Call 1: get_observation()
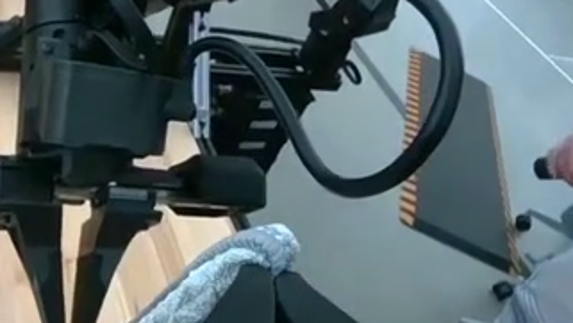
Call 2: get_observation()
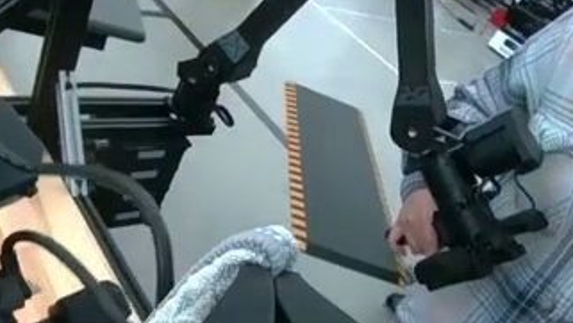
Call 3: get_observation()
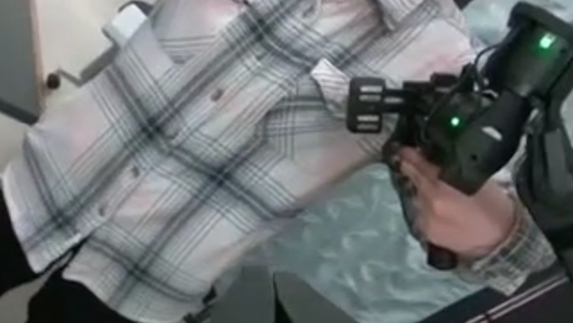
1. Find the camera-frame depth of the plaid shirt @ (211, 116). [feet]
About 2.5 feet
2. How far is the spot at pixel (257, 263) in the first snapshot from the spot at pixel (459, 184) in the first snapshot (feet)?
About 8.0 feet
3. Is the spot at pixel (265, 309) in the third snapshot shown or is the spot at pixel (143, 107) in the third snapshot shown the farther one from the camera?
The spot at pixel (143, 107) in the third snapshot shown
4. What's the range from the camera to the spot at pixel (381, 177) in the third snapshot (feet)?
About 7.0 feet
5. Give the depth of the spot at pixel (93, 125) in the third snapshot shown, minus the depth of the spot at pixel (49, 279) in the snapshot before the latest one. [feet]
0.8 feet
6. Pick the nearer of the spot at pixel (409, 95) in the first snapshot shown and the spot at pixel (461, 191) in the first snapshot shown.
The spot at pixel (461, 191) in the first snapshot shown
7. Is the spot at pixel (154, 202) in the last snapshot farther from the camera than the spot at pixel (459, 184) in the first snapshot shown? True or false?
False
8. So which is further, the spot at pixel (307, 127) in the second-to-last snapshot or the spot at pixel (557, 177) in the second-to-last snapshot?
The spot at pixel (307, 127) in the second-to-last snapshot
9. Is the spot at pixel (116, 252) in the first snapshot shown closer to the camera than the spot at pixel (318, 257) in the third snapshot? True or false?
True
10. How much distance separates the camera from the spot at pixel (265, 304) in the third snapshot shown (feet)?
About 0.3 feet
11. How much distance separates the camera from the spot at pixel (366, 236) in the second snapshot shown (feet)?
About 8.0 feet
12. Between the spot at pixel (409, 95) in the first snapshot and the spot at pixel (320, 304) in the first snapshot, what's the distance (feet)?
About 9.3 feet
